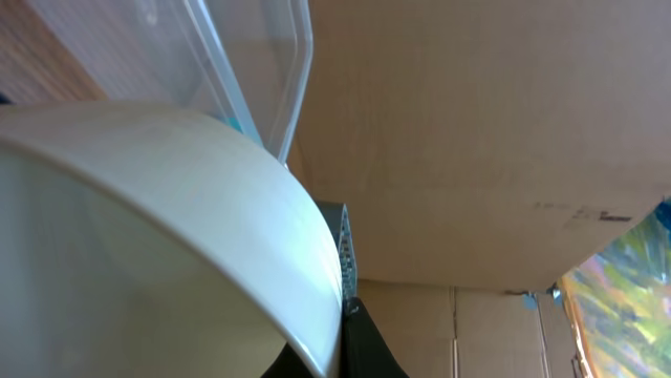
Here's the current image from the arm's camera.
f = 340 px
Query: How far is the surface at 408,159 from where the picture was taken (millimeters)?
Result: 708 millimeters
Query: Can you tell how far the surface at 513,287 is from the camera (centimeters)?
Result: 126.4 centimeters
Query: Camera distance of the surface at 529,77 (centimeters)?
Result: 51.6 centimeters
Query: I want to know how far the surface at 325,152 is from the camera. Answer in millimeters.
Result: 721 millimeters
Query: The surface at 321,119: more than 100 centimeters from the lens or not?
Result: nope
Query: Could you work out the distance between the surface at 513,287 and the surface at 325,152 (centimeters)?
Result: 97.7 centimeters
